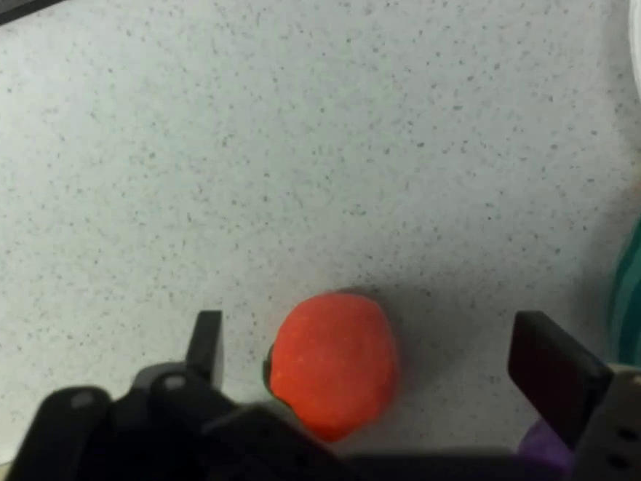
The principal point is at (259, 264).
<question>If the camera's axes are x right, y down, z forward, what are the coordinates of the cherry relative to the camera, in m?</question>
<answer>(0.028, 0.038, 0.200)</answer>
